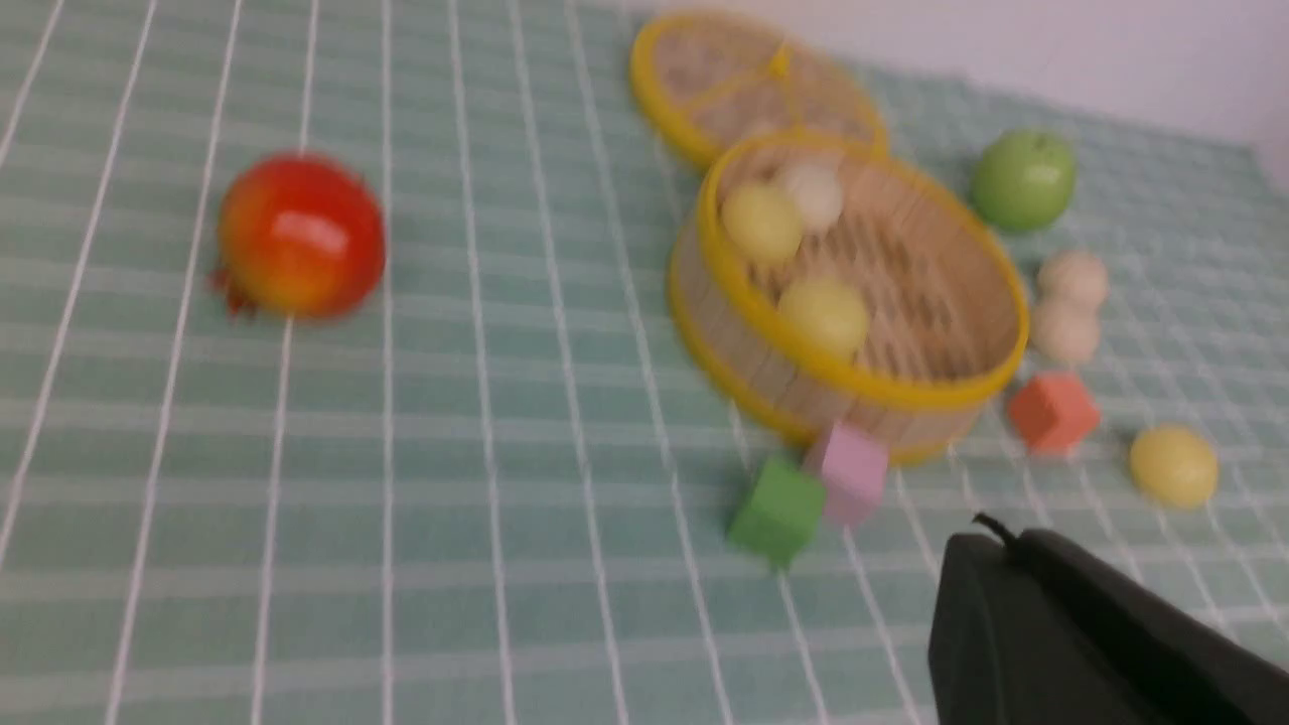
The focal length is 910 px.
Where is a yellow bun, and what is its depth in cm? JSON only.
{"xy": [1170, 456], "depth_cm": 57.0}
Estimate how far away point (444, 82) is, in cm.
63.2
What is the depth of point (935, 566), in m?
0.49
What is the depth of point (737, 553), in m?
0.46
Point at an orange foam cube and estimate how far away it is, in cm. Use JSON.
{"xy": [1053, 414], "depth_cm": 56.1}
